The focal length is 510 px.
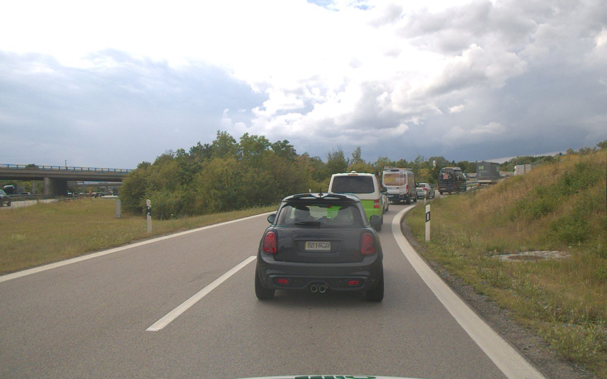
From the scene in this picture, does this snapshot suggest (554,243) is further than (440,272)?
Yes

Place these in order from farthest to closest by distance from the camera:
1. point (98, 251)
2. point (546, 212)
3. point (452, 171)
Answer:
point (452, 171) > point (546, 212) > point (98, 251)

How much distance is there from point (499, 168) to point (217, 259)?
238 ft

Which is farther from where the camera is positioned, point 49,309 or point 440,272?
point 440,272

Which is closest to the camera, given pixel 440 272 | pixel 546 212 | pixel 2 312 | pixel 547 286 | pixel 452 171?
pixel 2 312

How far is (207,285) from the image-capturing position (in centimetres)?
802

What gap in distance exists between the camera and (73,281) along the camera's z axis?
8203mm

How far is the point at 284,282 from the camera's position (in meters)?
6.21

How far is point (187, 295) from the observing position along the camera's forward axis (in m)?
7.21

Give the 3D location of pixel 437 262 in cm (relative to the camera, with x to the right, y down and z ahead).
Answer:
(273, 153, 1078)

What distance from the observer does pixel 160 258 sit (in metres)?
10.9

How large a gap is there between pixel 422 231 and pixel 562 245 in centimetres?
547

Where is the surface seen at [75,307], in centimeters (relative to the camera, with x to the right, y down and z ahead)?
(-295, 146, 647)

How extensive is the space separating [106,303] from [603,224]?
964 centimetres

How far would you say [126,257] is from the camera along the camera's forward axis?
11019 mm

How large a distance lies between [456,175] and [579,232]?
1754 inches

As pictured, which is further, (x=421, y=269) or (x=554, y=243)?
(x=554, y=243)

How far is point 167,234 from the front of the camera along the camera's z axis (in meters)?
16.3

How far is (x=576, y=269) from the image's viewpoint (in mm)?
9550

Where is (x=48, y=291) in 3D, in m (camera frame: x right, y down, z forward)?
(-3.79, 1.45, 7.44)

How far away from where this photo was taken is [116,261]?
10446 mm

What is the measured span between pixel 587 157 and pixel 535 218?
6.19m

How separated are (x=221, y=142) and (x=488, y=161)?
39059mm
